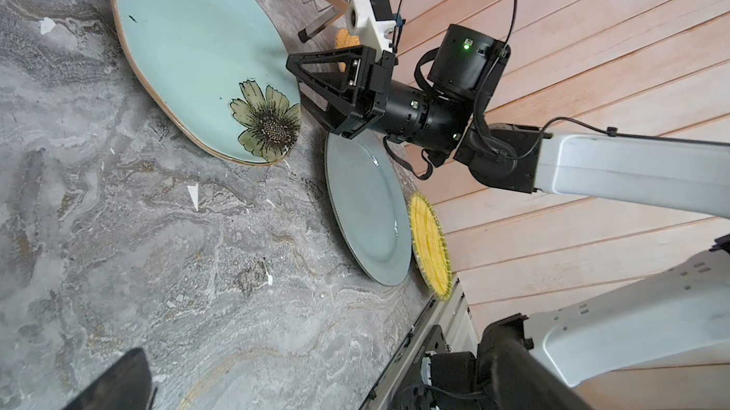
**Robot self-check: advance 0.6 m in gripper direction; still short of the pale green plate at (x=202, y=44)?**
no

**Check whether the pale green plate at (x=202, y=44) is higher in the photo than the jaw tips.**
yes

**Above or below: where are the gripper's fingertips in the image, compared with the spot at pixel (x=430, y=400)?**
above

